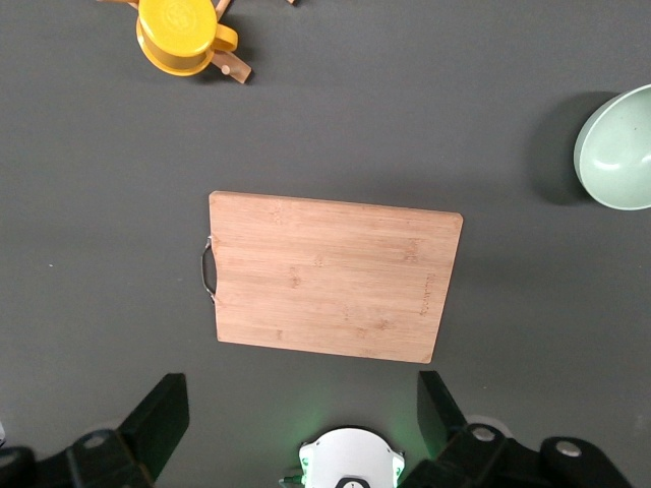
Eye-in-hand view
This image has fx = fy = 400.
In this image, the depth of pixel (487, 27) is roughly 42.9 cm.
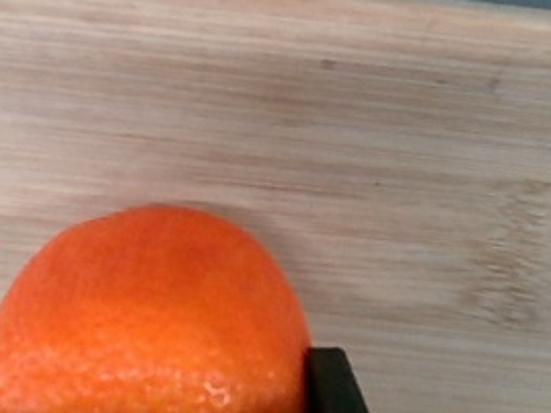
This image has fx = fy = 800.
In this image, the depth of pixel (443, 327) is roughly 19.5 cm.
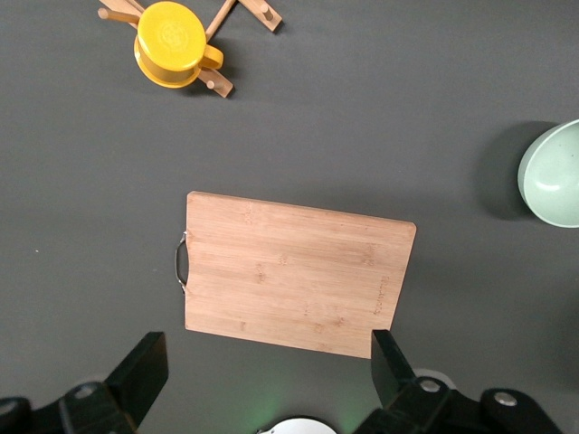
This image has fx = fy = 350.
In this image, the depth of pixel (195, 341) is roughly 60.7 cm.
